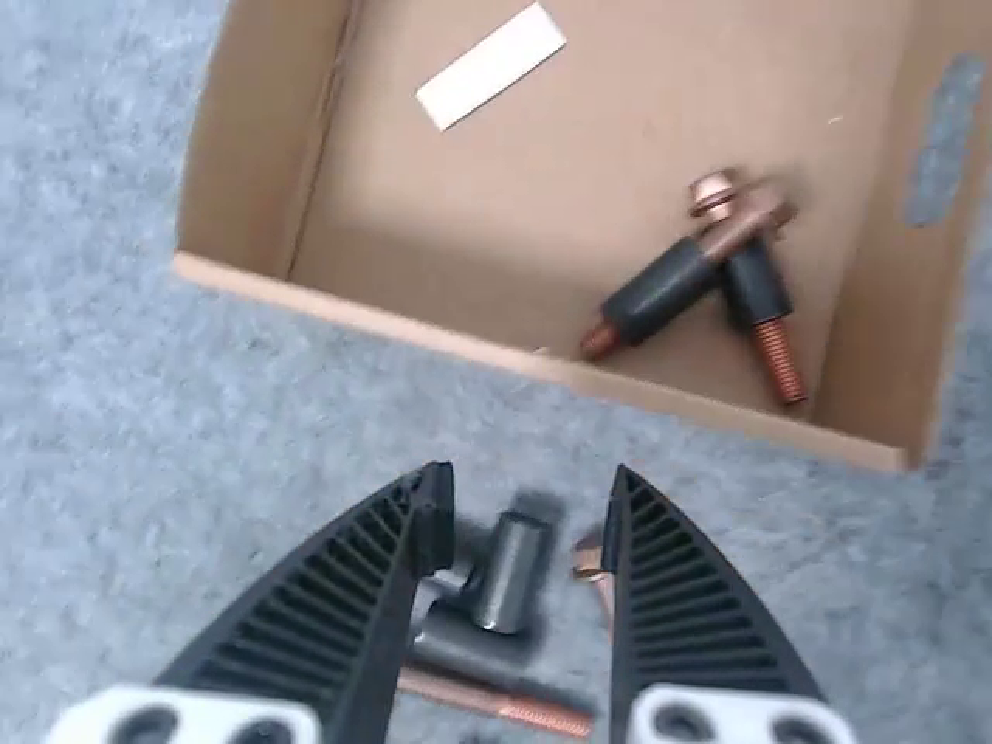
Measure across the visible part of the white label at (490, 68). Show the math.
Physical size ≈ 1.9 cm
Endpoints: (474, 46), (505, 88)
Size in pixels = √((505 − 474)² + (88 − 46)²) = 52 px
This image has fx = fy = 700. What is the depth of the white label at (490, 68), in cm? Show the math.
Distance = focal length × physical size / size in pixels = 700 × 1.9 / 52 = 25.6 cm
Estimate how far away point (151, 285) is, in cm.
25.4
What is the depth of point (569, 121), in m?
0.24
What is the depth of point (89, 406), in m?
0.25
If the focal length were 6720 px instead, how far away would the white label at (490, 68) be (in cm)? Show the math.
Distance = focal length × physical size / size in pixels = 6720 × 1.9 / 52 = 245.5 cm
